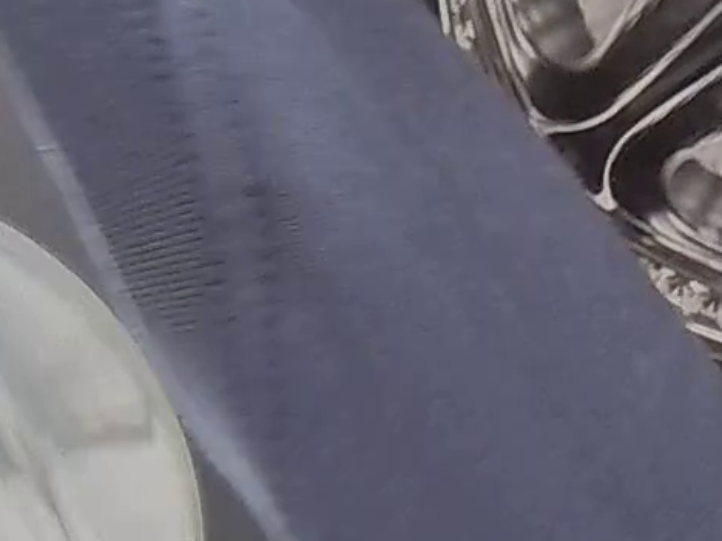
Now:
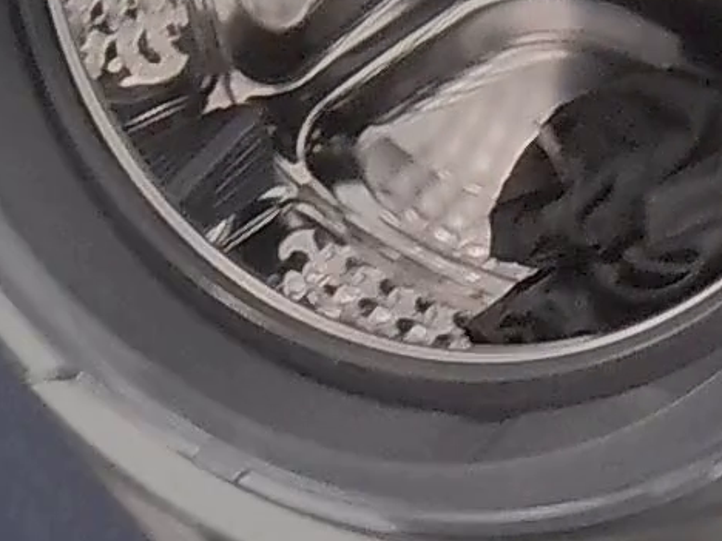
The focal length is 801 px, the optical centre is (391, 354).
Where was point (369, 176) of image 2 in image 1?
[674, 198]
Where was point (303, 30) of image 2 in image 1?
[602, 68]
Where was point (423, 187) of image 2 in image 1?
out of view
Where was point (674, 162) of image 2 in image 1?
out of view
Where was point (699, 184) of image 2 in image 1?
out of view
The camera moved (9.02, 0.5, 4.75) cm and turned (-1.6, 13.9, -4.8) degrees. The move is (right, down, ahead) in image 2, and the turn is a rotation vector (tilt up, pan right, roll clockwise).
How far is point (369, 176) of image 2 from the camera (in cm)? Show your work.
In image 1: (674, 198)
Lens distortion: too large to triangulate
Depth ≈ 54.1 cm
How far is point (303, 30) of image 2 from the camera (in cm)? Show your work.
In image 1: (602, 68)
Lens distortion: too large to triangulate
Depth ≈ 50.4 cm
